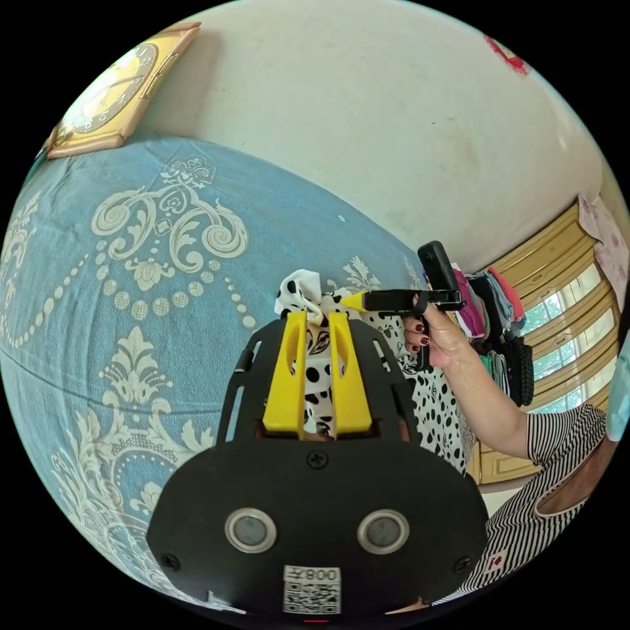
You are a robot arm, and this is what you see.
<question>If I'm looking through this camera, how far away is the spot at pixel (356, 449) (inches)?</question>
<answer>2.0in</answer>
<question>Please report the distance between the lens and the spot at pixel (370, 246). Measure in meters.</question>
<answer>0.658m</answer>
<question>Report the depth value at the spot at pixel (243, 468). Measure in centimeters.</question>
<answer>4.3cm</answer>
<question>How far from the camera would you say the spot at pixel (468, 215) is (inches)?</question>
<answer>33.6in</answer>
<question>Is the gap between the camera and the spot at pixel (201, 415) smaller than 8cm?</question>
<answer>No</answer>
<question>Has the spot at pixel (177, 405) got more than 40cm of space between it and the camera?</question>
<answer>No</answer>
